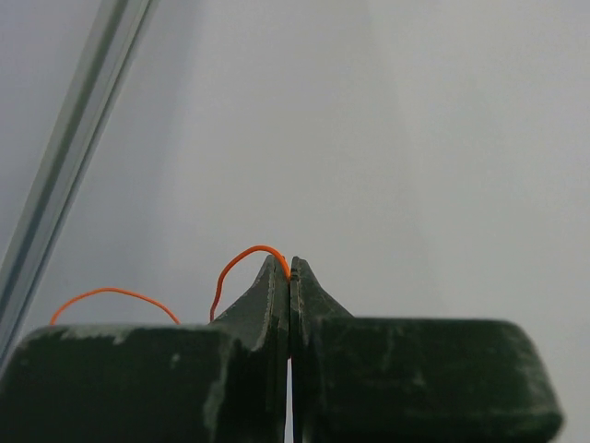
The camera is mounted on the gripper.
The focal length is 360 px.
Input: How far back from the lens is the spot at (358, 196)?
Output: 0.388 m.
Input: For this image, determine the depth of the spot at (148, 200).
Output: 0.392 m.
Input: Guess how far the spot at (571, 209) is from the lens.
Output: 0.387 m.
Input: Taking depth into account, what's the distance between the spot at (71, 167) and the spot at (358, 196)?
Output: 0.302 m.
